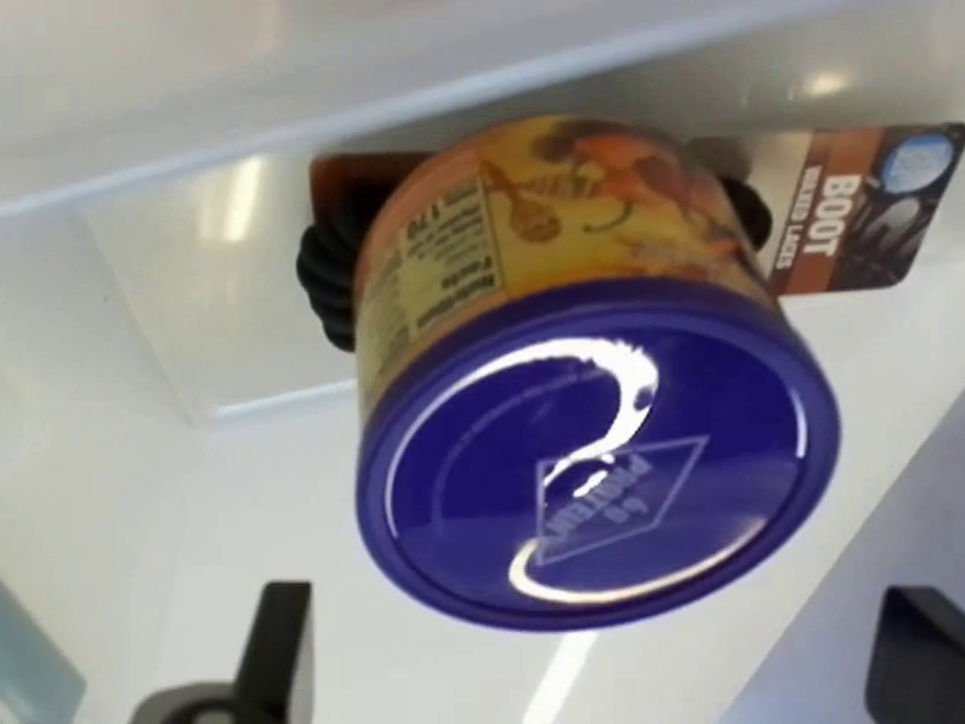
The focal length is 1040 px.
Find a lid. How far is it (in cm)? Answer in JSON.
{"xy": [603, 435], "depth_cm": 17.4}
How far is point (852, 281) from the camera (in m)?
0.255
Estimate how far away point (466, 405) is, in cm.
16.8
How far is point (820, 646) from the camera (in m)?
0.369
